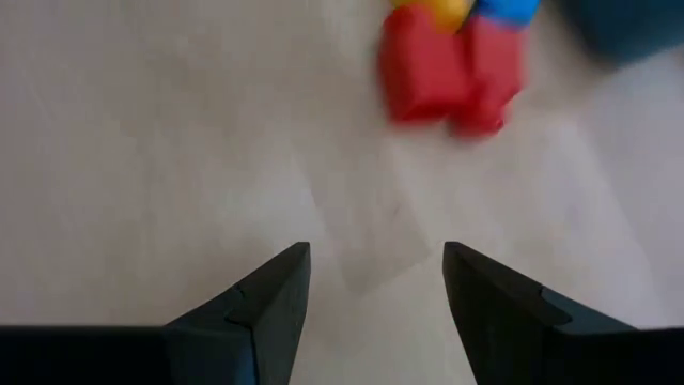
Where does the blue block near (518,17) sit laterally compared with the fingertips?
8.7cm right

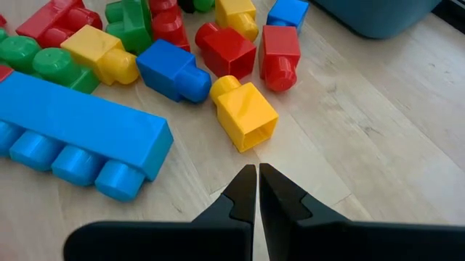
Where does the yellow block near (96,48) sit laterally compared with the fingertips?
12.5cm left

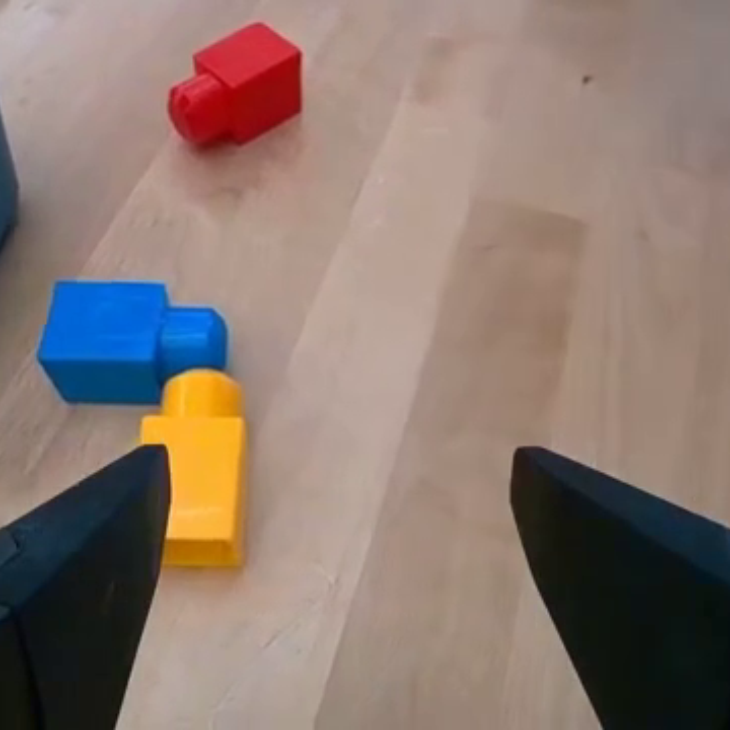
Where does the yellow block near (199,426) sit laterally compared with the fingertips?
3.4cm left

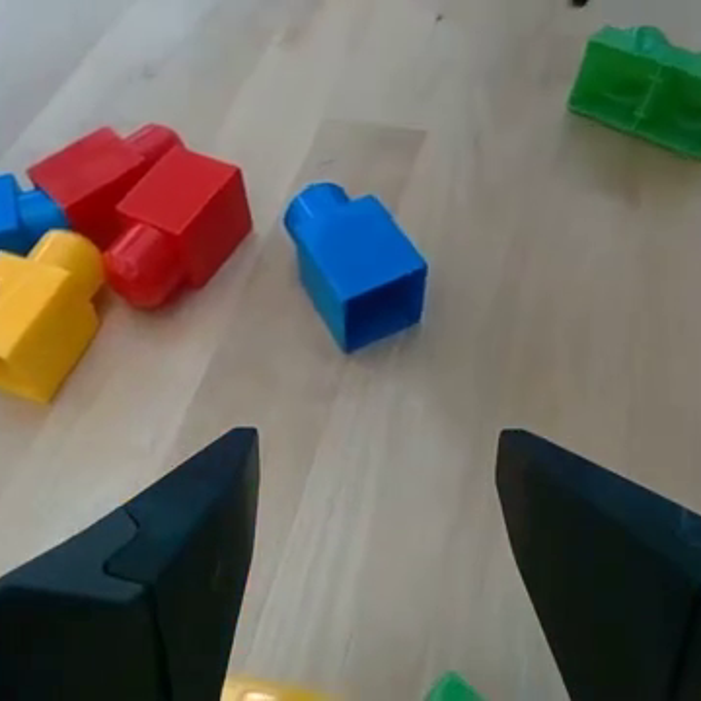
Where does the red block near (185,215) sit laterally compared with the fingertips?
5.7cm left

